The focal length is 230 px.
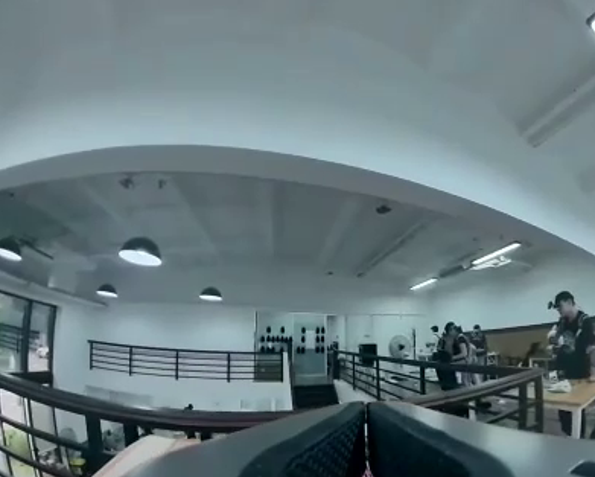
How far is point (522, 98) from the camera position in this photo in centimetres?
161.5

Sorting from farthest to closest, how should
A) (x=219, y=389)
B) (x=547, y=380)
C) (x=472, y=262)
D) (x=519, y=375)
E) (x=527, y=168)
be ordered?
(x=219, y=389) → (x=472, y=262) → (x=527, y=168) → (x=547, y=380) → (x=519, y=375)

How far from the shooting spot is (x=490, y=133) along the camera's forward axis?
1.625m

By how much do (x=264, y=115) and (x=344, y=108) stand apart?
482 millimetres

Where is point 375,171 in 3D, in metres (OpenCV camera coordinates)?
(0.388, -0.362, 1.163)

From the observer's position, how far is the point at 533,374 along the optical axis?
81.4cm

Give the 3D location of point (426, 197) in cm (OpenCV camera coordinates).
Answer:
(75.8, -27.8, 125.7)

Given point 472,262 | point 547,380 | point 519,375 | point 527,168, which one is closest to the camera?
point 519,375

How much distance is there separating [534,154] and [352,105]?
89.20 inches

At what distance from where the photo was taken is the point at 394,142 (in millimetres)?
1292

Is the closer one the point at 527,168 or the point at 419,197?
the point at 419,197

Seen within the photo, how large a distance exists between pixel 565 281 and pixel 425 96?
15.506 ft

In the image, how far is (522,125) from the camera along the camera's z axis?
185.2 cm

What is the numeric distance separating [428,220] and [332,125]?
10.869 ft

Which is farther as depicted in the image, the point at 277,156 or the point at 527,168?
the point at 527,168

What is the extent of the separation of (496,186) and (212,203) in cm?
401.9

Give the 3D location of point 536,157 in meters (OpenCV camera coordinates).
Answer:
(2.524, -1.095, 1.709)

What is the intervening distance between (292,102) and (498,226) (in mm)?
1675

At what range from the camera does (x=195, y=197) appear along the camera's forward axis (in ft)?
12.940

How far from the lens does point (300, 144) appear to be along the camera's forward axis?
1181 millimetres

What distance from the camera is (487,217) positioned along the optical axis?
1.290 metres

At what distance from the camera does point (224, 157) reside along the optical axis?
3.892 ft

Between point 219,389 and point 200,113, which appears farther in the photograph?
point 219,389
